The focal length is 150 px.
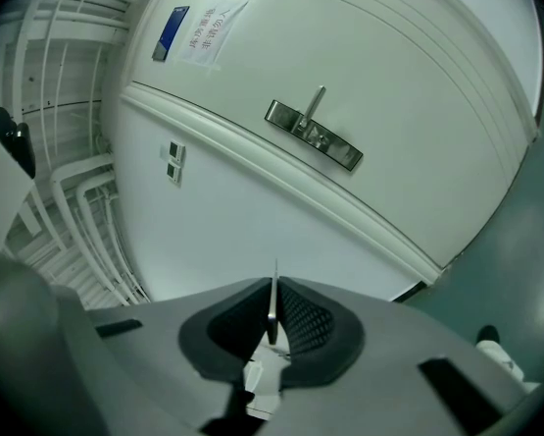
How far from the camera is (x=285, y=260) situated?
697 mm

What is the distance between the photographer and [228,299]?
2.73 inches

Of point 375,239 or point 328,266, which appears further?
point 328,266

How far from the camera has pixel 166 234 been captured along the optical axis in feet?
3.06

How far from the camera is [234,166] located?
0.53 meters

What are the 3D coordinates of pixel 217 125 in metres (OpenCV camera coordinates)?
(-0.202, -0.333, 0.460)

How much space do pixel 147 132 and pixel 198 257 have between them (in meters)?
0.81

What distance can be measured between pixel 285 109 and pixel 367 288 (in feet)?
2.84

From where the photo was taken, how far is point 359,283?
0.65m

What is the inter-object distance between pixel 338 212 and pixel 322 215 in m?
0.06

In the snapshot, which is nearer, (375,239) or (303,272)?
(375,239)

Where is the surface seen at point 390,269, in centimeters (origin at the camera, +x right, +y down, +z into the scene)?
(54.1, 24.8, 55.8)

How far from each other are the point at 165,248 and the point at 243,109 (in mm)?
1166

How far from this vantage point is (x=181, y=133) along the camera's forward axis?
0.52 metres

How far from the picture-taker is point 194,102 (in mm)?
439

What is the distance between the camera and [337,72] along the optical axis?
0.941 feet

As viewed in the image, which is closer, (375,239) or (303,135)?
(303,135)
